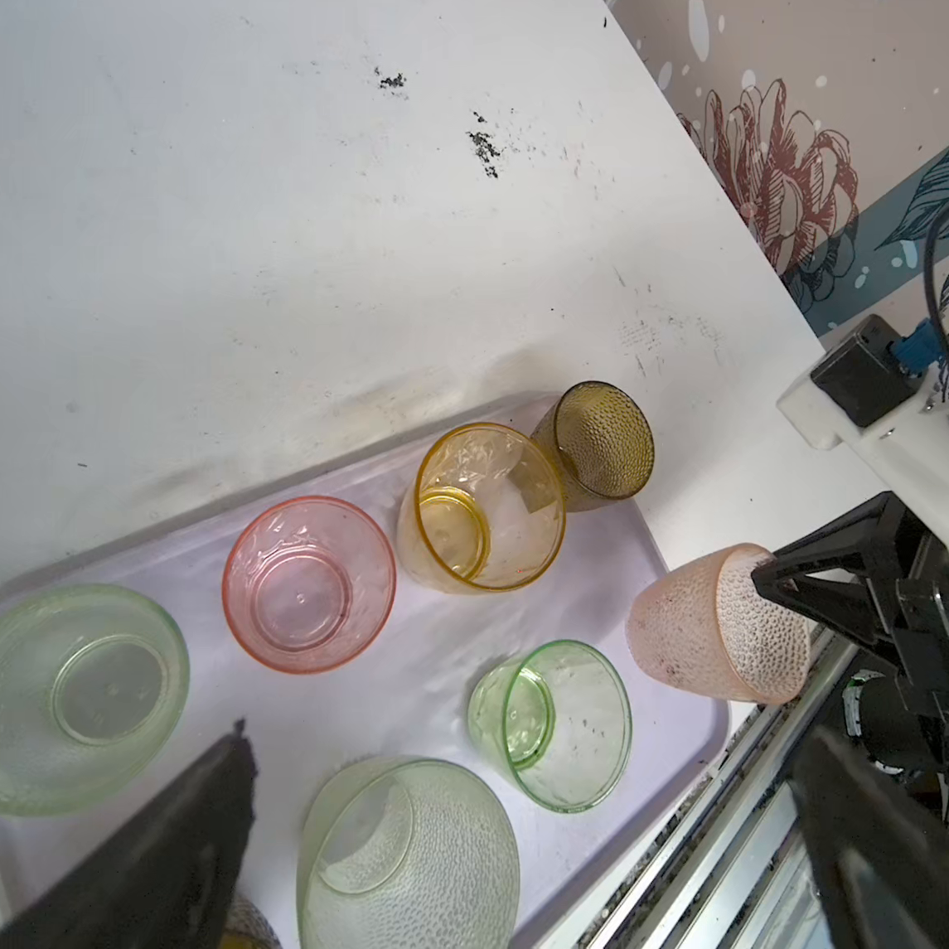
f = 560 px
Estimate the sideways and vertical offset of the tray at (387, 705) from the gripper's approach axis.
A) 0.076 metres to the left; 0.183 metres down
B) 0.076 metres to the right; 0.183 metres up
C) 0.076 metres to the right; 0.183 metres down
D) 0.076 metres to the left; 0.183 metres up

A

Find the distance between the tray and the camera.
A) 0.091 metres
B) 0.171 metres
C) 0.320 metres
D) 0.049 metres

C

